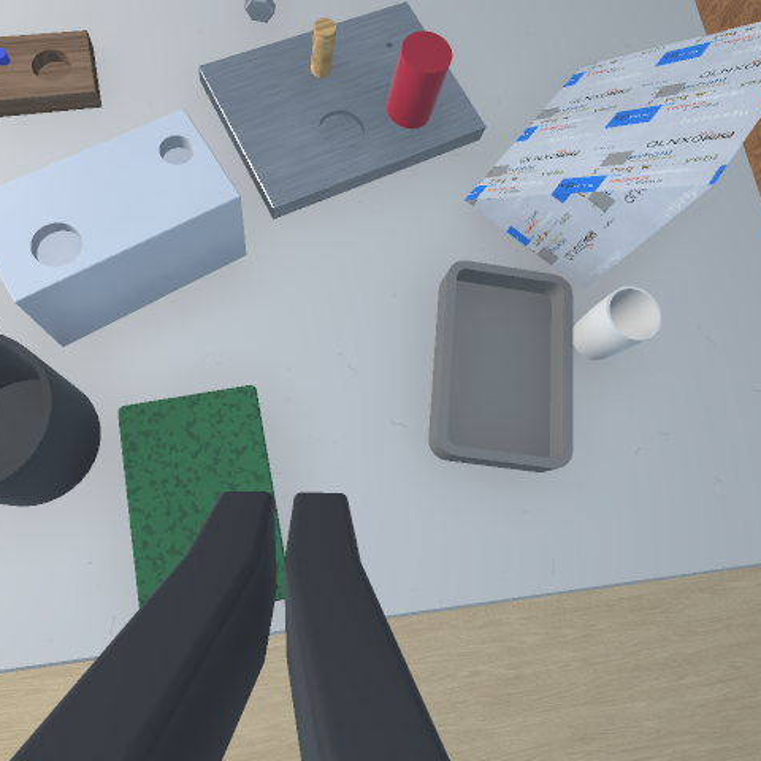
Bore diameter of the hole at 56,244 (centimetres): 2.4
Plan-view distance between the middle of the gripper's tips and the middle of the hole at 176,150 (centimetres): 21.1
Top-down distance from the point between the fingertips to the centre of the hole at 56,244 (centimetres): 18.2
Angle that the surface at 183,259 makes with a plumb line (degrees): 0
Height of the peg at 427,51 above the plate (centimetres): 4.9
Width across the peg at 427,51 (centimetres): 3.2
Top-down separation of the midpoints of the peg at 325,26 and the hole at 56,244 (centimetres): 21.7
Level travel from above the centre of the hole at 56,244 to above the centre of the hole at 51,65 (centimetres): 16.0
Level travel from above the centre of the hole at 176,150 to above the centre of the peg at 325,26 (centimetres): 13.7
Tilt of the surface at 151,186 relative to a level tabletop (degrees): 0
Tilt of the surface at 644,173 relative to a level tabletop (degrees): 50
